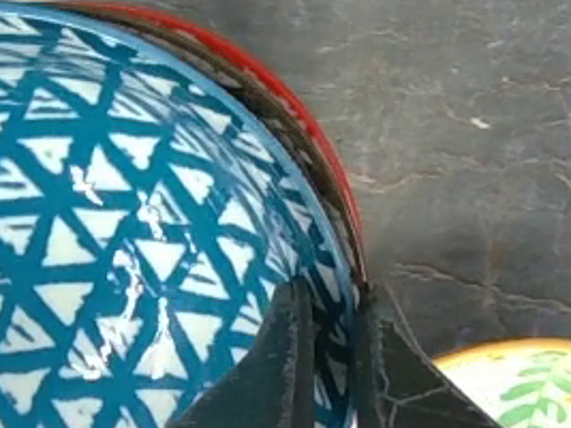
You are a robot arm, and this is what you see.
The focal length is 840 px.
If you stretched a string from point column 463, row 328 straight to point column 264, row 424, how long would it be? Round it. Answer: 7 in
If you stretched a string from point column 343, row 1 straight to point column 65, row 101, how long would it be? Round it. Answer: 4 in
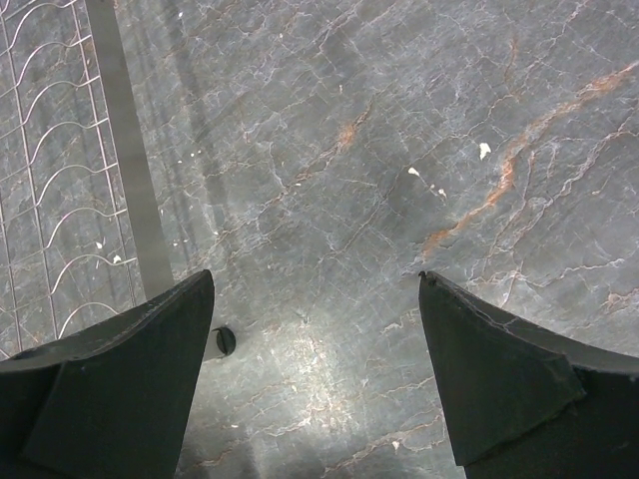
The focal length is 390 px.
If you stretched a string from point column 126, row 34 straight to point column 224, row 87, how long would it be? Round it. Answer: 5 in
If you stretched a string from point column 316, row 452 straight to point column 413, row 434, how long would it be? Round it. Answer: 3 in
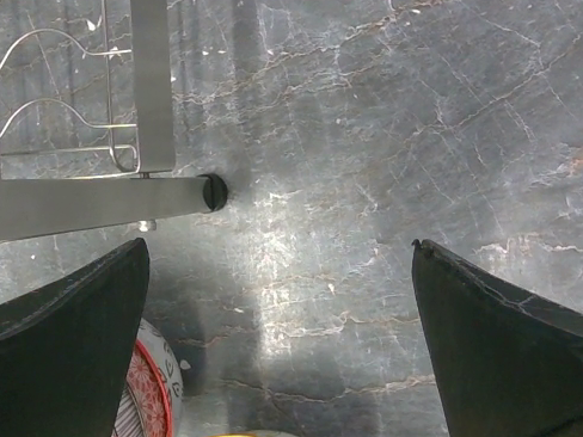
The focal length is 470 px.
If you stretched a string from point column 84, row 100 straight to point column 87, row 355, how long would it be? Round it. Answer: 9 in
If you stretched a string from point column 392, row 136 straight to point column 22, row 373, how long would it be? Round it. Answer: 8 in
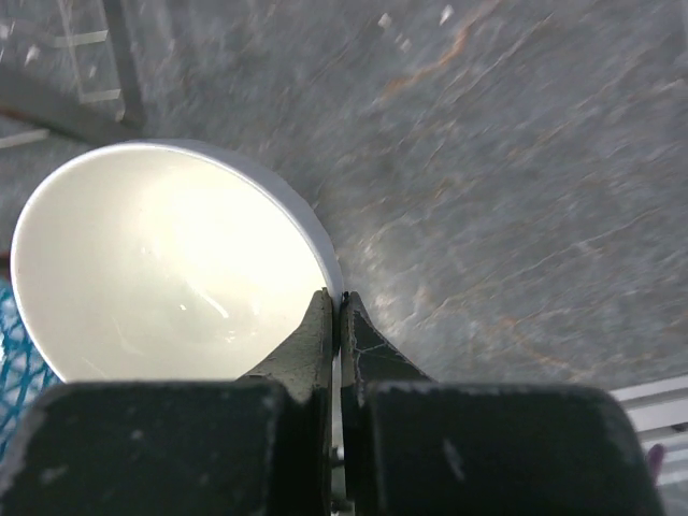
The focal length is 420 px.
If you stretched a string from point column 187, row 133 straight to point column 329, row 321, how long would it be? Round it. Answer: 10 in
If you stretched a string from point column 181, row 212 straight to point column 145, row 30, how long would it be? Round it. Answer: 9 in
